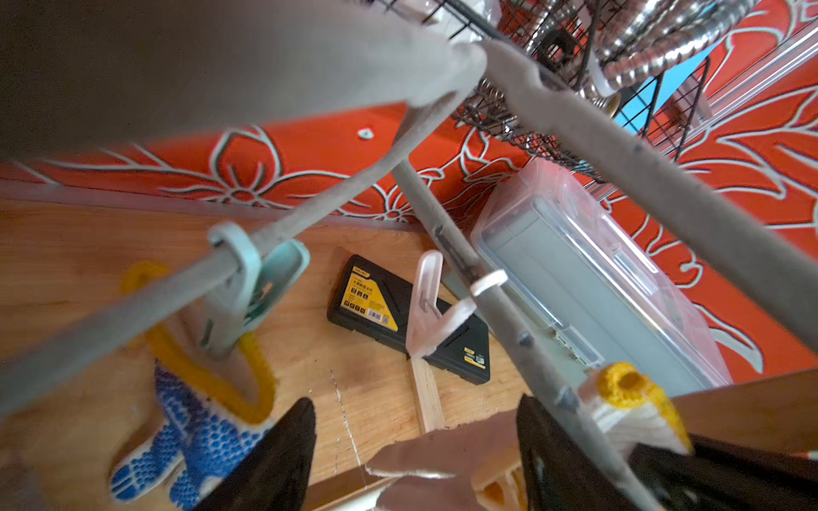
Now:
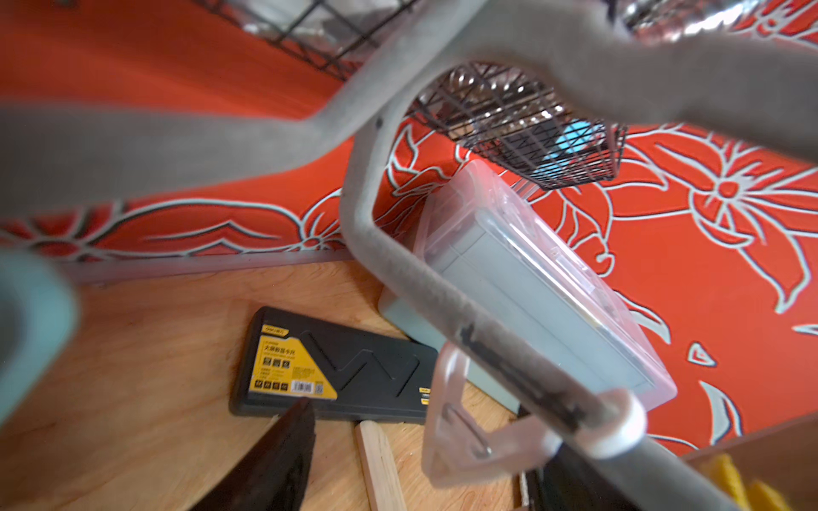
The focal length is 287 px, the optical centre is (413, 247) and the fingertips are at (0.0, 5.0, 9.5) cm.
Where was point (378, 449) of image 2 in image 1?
[425, 377]
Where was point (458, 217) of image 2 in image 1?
[515, 202]
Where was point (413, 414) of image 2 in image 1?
[455, 364]
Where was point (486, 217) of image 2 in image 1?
[542, 204]
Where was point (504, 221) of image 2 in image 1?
[557, 209]
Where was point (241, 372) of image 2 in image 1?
[337, 294]
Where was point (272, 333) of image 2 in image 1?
[359, 273]
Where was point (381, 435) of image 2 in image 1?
[427, 369]
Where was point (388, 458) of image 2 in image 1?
[432, 386]
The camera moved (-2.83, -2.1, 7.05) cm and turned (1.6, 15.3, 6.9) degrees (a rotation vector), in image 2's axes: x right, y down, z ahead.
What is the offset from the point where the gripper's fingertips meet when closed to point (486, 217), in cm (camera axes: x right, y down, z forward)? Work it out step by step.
Match in image 1: (542, 204)
Lens distortion: small
Corrected for the turn = (542, 204) rotated by (-1.6, -15.3, -6.9) degrees = (453, 206)
Shift in x = 453 − 486 = -33 px
Pixels from centre = 453 − 413 = 40 px
Depth = (focal length × move right − pixels from centre × move ahead) / shift = (287 × (-2.83) − 40 × 7.05) / (-33) = (-812.21 − 282) / (-33) = -1094.21 / (-33) = 33.2 cm
Right of the camera ≈ 8.5 cm
Down from the camera ≈ -3.2 cm
From the fingertips = (right, down, depth) − fingertips = (8.5, -3.2, 33.2) − (0.0, 5.0, 9.5) = (8.5, -8.2, 23.7) cm
Between the fingers? no
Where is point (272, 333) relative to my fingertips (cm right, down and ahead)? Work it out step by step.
Match in image 1: (359, 273)
Lens distortion: small, but non-square pixels can throw off triangulation
Estimated depth ≈ 27.4 cm
Right of the camera ≈ -13.5 cm
Down from the camera ≈ 7.7 cm
From the fingertips = (right, down, depth) − fingertips = (-13.5, 7.7, 27.4) − (0.0, 5.0, 9.5) = (-13.5, 2.7, 17.9) cm
Between the fingers? no
